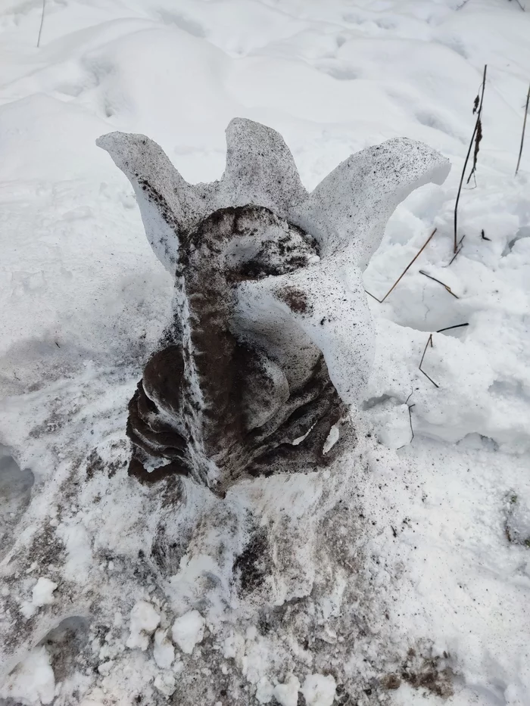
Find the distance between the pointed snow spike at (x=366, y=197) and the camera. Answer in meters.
From the look of it, the pointed snow spike at (x=366, y=197) is 0.8 meters from the camera.
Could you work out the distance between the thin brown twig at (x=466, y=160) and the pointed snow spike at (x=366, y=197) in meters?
Measured point to point, the thin brown twig at (x=466, y=160) and the pointed snow spike at (x=366, y=197) are 0.6 meters apart.
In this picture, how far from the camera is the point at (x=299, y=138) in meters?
The camera depth at the point at (x=299, y=138) is 1.6 meters.
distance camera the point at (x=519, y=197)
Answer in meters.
The point at (x=519, y=197) lies at roughly 1.4 meters from the camera.
